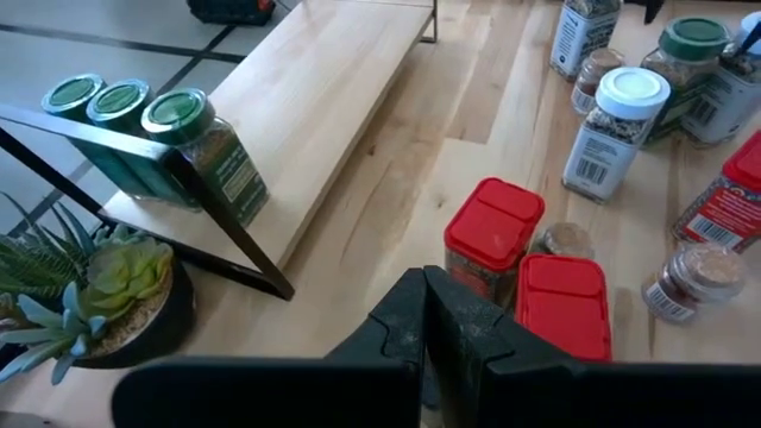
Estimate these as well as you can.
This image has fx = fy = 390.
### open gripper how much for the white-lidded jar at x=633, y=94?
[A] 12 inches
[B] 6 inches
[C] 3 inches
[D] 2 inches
D

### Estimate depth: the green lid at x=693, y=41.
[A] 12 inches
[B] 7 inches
A

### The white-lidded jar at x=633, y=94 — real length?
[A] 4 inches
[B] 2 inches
A

